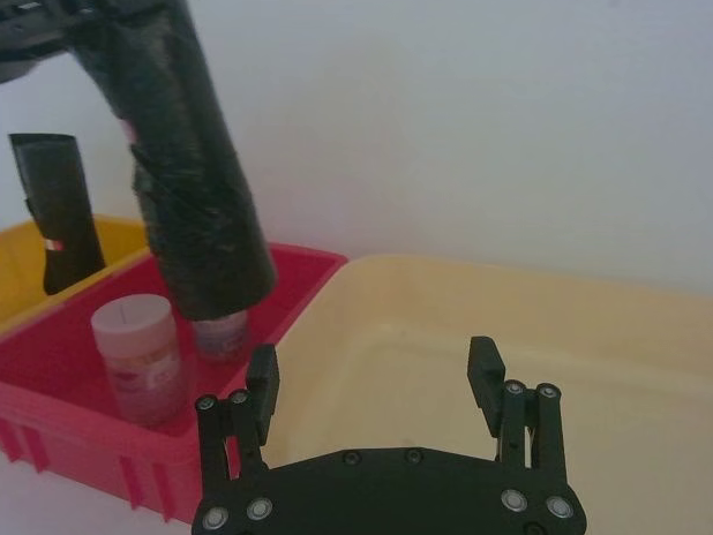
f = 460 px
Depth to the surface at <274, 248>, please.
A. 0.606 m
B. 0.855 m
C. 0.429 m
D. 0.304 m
C. 0.429 m
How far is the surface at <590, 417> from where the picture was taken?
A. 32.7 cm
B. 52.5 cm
A. 32.7 cm
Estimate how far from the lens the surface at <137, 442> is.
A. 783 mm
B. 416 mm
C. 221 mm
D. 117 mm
C. 221 mm
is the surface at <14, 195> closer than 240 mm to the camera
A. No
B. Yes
A. No
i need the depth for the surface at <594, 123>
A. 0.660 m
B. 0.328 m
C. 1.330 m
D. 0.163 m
B. 0.328 m
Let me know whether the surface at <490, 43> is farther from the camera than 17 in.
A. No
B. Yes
A. No
